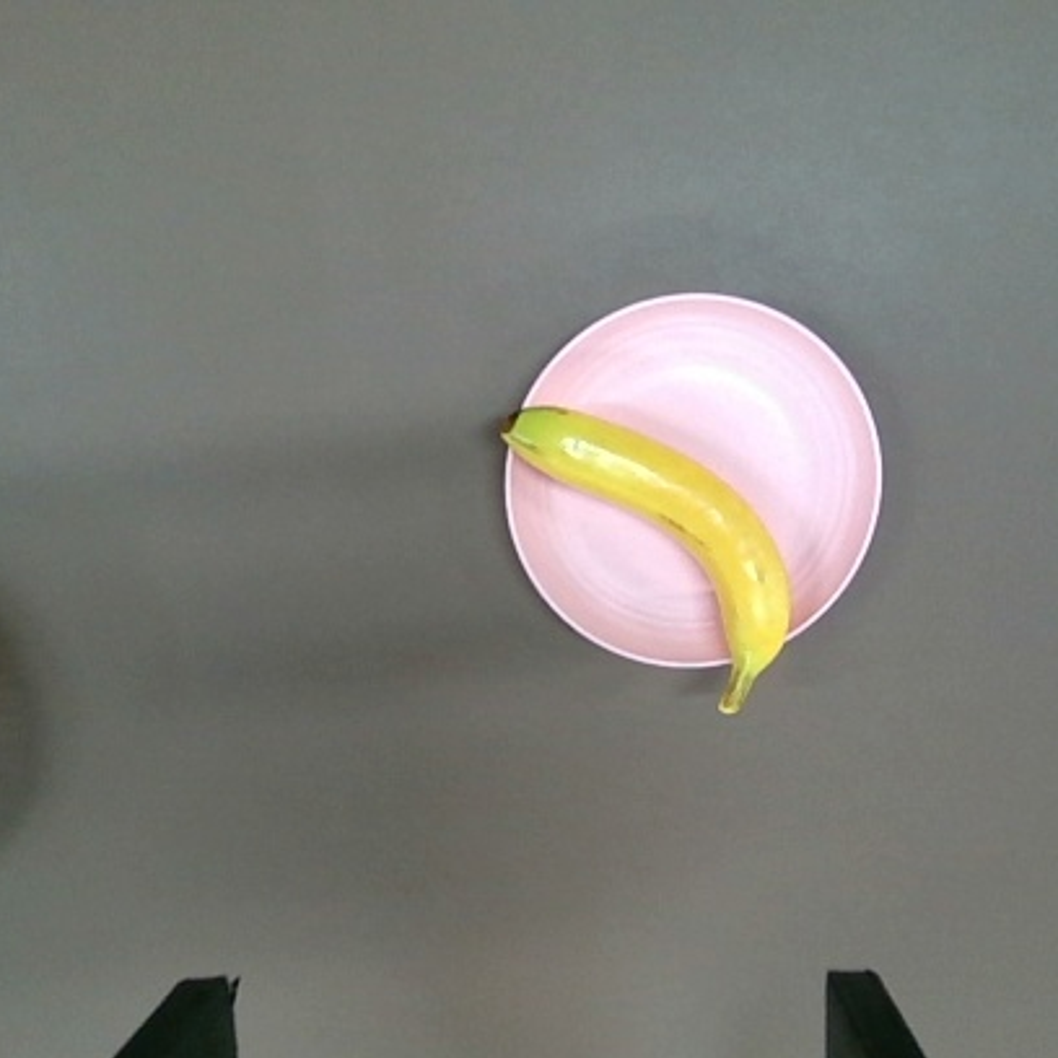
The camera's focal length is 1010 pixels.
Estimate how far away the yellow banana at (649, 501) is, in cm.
52.3
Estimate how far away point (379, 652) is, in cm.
57.8
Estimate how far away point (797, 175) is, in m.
0.500
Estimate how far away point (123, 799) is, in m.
0.609
